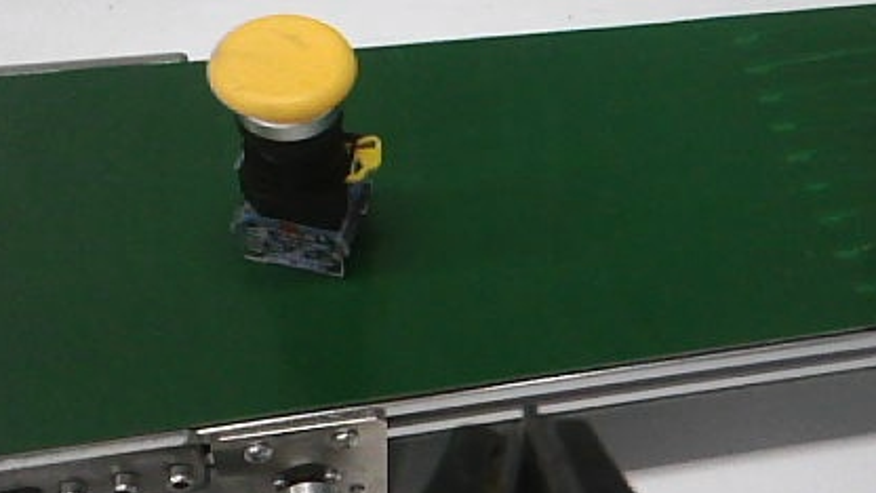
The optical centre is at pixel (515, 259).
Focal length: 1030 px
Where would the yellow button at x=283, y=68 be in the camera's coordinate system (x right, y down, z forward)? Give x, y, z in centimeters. -6.0, -4.9, 27.0
